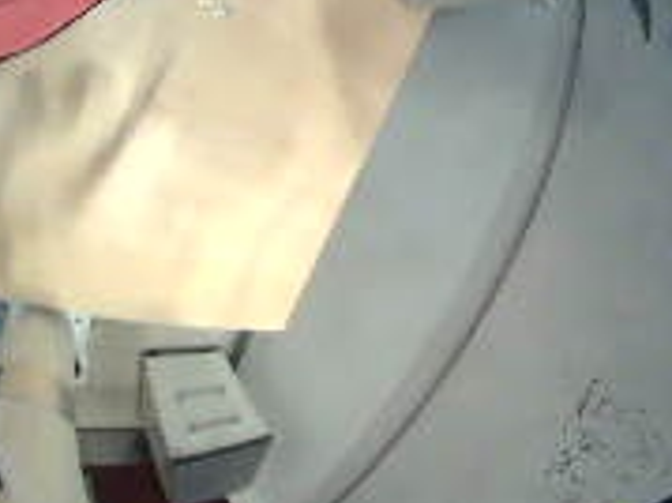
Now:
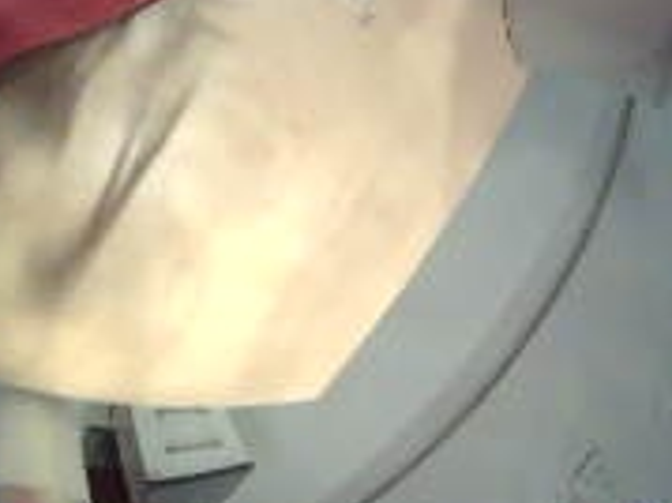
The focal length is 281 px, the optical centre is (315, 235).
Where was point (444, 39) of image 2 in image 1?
[309, 4]
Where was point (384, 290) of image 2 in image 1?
[317, 218]
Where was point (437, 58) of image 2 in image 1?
[305, 20]
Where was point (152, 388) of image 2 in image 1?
[128, 300]
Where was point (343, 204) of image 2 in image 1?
[246, 141]
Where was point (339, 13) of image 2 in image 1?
[208, 12]
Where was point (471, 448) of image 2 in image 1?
[468, 388]
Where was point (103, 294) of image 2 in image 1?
[85, 217]
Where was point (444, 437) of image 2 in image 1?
[442, 380]
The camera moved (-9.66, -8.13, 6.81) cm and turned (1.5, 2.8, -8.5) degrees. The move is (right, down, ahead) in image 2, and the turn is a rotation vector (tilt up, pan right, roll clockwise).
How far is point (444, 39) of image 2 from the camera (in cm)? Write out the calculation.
Match in image 1: (309, 4)
Lens distortion: too large to triangulate
Estimated depth ≈ 20.4 cm
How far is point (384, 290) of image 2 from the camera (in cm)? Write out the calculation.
Match in image 1: (317, 218)
Lens distortion: small
Corrected for the turn = (317, 218) rotated by (-1.5, -2.8, 8.5) degrees = (305, 225)
Disparity in x = 305 - 384 = -79 px
Pixels from centre = 305 - 315 = -10 px
Depth = (focal length · move right - pixels from centre · move ahead) / disparity = (281 · (-9.66) - (-10) · 6.81) / (-79) = (-2714.46 - (-68.1)) / (-79) = -2646.36 / (-79) = 33.5 cm
